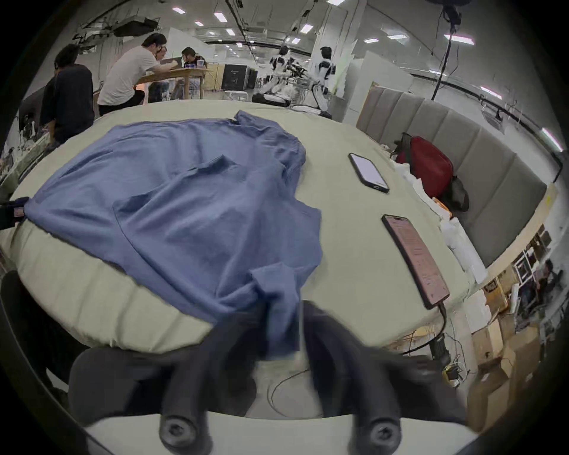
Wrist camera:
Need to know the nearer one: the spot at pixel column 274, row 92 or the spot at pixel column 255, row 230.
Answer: spot at pixel column 255, row 230
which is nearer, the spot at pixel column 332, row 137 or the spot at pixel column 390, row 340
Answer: spot at pixel column 390, row 340
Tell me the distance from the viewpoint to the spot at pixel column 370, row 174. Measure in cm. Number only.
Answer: 35.5
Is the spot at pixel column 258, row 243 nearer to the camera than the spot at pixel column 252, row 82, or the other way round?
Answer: spot at pixel column 258, row 243
